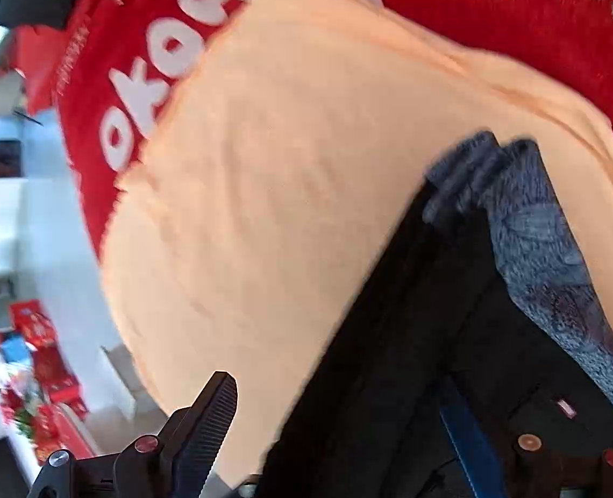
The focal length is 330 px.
- the spot at pixel x=392, y=211 or the spot at pixel x=208, y=289 in front: spot at pixel x=392, y=211
- the spot at pixel x=343, y=238 range from camera (millimetres): 205
- camera depth of the spot at pixel x=305, y=189 (millimetres): 217
- the spot at pixel x=285, y=326 depth from viewpoint (millimetres): 224
